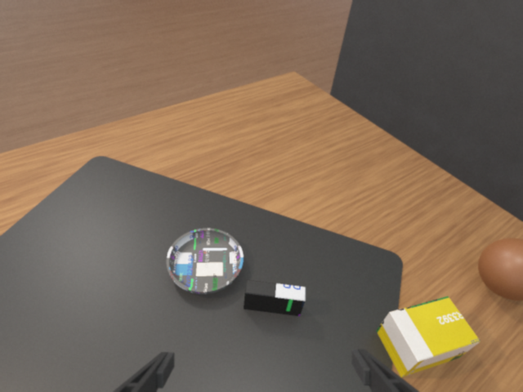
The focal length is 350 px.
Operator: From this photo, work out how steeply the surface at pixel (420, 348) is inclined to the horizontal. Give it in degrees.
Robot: Approx. 0 deg.
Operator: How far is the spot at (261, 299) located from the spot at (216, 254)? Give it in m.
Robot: Approx. 0.085 m.
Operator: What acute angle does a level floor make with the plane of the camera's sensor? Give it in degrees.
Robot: Approx. 45 deg.
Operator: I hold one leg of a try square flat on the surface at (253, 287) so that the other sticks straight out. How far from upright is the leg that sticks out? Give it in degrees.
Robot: Approx. 0 deg.
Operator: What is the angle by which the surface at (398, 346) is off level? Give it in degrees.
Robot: Approx. 90 deg.
